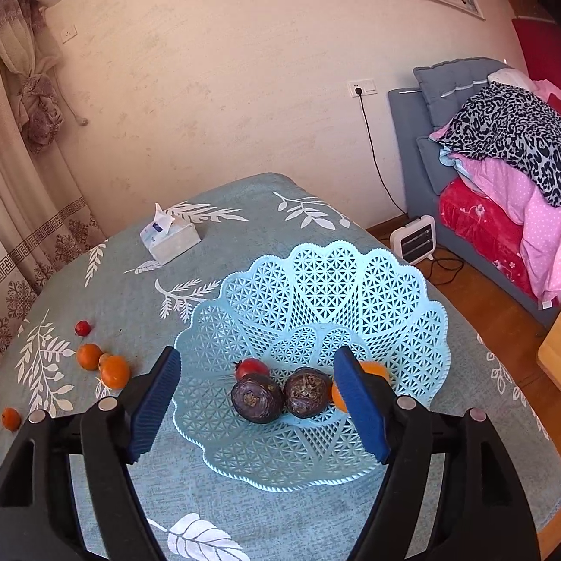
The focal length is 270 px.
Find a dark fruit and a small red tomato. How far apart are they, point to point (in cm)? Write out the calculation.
Dark fruit: pixel (256, 394), depth ≈ 18.5 cm
Small red tomato: pixel (249, 365), depth ≈ 21.5 cm
Offset across the image ≈ 1.5 cm
Depth offset = 21.5 - 18.5 = 3.0 cm
Distance = sqrt(offset across the image^2 + depth offset^2) = sqrt(1.5^2 + 3.0^2) = 3.4 cm
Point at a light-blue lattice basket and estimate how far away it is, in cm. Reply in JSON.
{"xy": [287, 312], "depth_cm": 26.6}
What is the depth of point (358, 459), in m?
0.119
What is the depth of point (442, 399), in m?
0.143
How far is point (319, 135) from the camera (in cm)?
116.4
